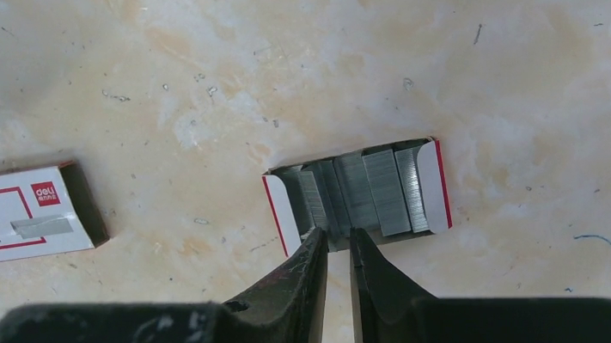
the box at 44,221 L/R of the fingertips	left
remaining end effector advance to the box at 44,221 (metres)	0.01
